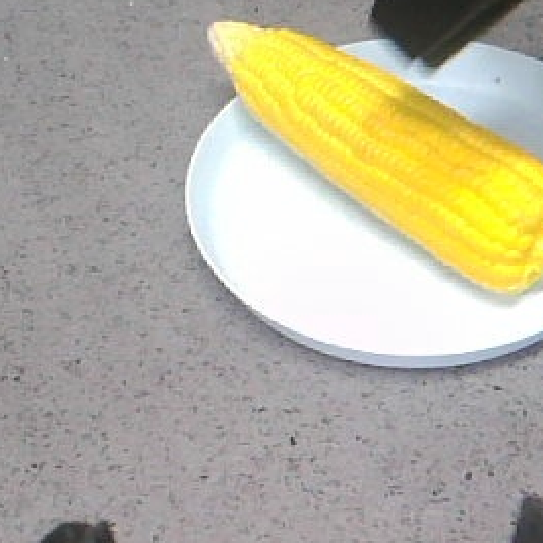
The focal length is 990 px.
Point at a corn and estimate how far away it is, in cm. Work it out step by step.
Pixel: (446, 179)
Endpoints: (349, 194), (418, 91)
Size in pixels = √((418 - 349)² + (194 - 91)²) = 124 px
Physical size ≈ 4.7 cm
Depth = focal length · physical size / size in pixels = 990 · 4.7 / 124 = 37.5 cm
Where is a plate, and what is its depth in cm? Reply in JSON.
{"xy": [306, 259], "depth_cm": 39.7}
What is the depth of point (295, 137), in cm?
40.3
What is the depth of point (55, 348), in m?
0.38
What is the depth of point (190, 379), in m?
0.37
